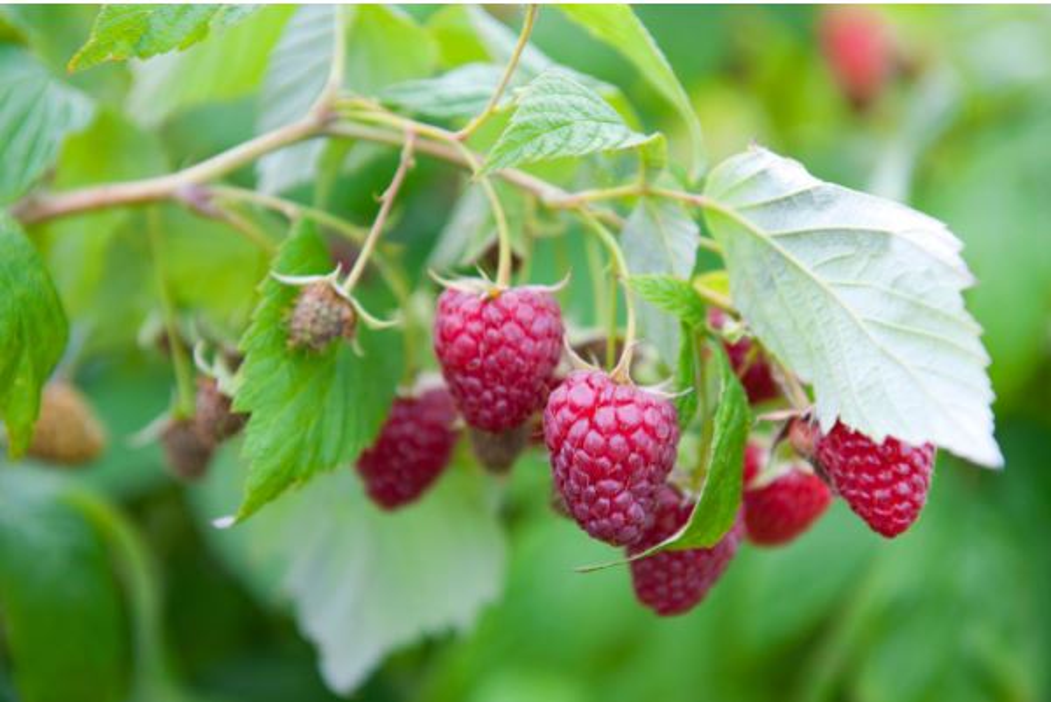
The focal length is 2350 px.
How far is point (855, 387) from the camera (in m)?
0.32
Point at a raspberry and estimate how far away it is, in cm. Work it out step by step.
Location: (608, 452)
Endpoints: (596, 372), (624, 545)
Span in pixels = sqrt((624 - 596)^2 + (545 - 372)^2) = 175 px
Actual span: about 2.4 cm
Distance from the camera = focal length * actual span / span in pixels = 2350 * 2.4 / 175 = 32.2 cm
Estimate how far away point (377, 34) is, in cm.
40.6
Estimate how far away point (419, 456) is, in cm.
37.9
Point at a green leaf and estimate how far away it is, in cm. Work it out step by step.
Location: (857, 301)
Endpoints: (724, 165), (1001, 463)
Span in pixels = sqrt((1001 - 724)^2 + (463 - 165)^2) = 407 px
Actual span: about 5.6 cm
Distance from the camera = focal length * actual span / span in pixels = 2350 * 5.6 / 407 = 32.3 cm
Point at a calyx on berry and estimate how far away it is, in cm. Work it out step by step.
Location: (324, 312)
Endpoints: (270, 273), (395, 324)
Span in pixels = sqrt((395 - 270)^2 + (324 - 273)^2) = 135 px
Actual span: about 2.0 cm
Distance from the camera = focal length * actual span / span in pixels = 2350 * 2.0 / 135 = 34.8 cm
